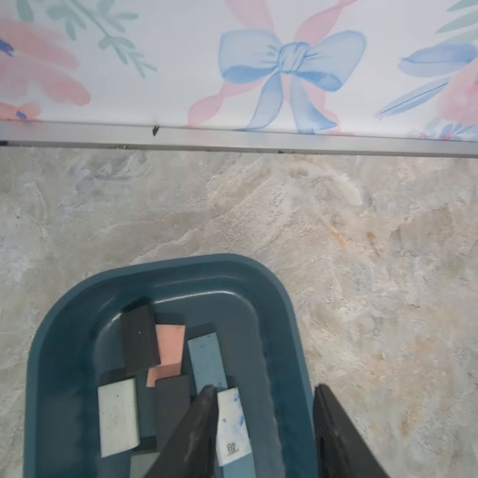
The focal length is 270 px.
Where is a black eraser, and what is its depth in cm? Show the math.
Pixel: (138, 326)
Endpoints: (122, 342), (157, 338)
Size in pixels = √((157 − 122)² + (342 − 338)²) = 35 px
True size ≈ 2.7 cm
Distance = focal length × true size / size in pixels = 270 × 2.7 / 35 = 20.8 cm
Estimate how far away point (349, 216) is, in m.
0.31
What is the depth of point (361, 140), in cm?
36.3
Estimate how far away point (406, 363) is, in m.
0.28
